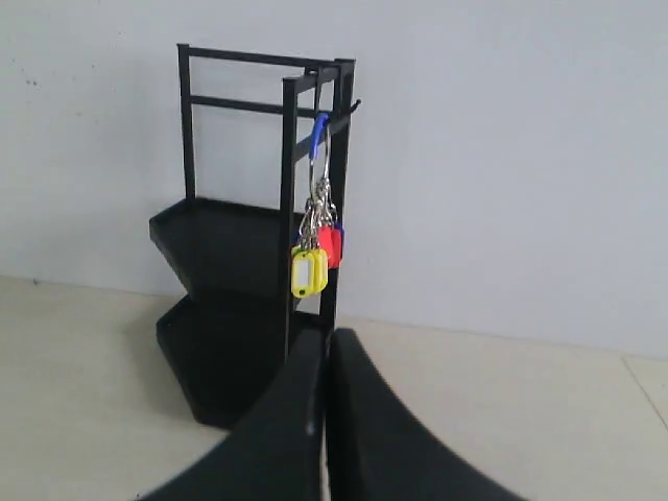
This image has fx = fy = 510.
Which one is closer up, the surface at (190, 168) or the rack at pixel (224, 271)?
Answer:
the rack at pixel (224, 271)
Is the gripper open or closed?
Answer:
It looks closed.
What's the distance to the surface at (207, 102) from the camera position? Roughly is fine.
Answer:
69 centimeters
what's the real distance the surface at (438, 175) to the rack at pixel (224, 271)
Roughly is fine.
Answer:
32 centimeters
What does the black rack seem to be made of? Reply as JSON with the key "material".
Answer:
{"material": "metal"}
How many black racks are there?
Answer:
There is one black rack.
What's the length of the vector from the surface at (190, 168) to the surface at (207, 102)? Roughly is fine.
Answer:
10 centimeters
